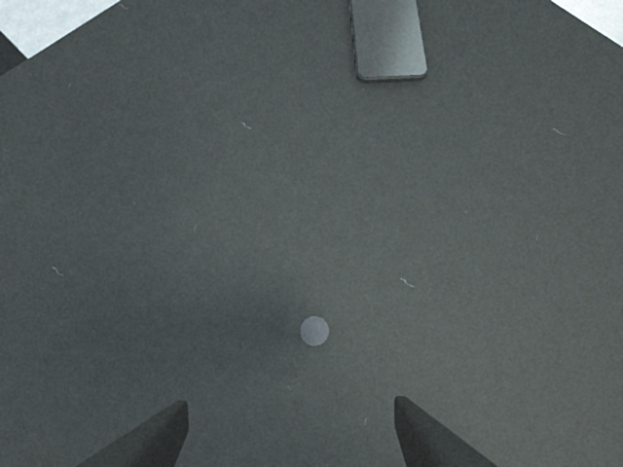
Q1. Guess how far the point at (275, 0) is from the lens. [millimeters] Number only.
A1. 400

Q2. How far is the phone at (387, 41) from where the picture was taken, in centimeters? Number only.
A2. 37.0

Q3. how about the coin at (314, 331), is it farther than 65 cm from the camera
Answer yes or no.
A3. No

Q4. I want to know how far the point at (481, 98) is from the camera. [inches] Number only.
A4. 14.1

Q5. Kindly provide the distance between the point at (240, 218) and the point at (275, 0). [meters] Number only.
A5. 0.251

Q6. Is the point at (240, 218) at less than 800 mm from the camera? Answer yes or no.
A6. Yes

